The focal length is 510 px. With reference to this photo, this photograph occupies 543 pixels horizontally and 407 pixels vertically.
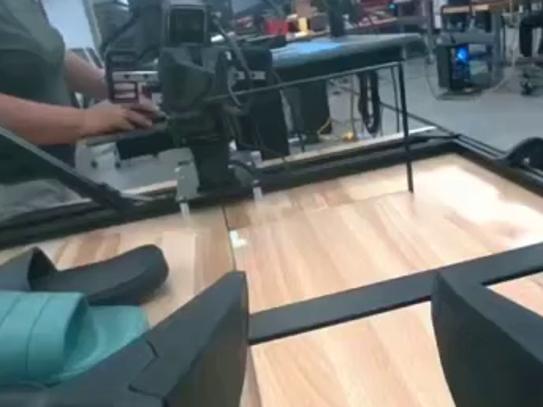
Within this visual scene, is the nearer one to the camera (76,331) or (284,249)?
(76,331)

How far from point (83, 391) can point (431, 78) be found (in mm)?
4374

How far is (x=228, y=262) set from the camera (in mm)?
576

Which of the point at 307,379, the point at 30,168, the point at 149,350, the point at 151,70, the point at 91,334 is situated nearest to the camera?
the point at 149,350

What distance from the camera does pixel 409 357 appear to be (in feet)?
1.20

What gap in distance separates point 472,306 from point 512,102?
4.03 metres

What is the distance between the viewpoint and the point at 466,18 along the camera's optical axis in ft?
12.18

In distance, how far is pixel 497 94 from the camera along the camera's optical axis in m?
3.84

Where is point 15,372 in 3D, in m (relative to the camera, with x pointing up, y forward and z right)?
(-0.125, 0.382, -0.188)

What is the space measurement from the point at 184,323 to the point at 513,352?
4.9 cm

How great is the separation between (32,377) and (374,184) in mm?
493

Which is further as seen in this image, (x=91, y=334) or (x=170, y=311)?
(x=170, y=311)

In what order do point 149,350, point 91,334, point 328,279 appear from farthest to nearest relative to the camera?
1. point 328,279
2. point 91,334
3. point 149,350

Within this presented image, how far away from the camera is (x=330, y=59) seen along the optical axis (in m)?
1.17

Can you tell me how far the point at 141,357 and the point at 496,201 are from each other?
0.59 metres

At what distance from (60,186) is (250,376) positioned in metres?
0.56

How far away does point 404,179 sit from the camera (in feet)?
2.36

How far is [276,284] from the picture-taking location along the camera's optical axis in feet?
1.66

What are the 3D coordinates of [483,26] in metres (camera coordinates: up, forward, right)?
(1.326, 3.725, 1.590)

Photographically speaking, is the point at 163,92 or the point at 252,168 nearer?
the point at 163,92

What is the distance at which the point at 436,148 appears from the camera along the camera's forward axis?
0.80m

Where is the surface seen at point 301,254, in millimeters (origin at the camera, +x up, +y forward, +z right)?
(-55, 558, 34)

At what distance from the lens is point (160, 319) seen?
0.49 metres
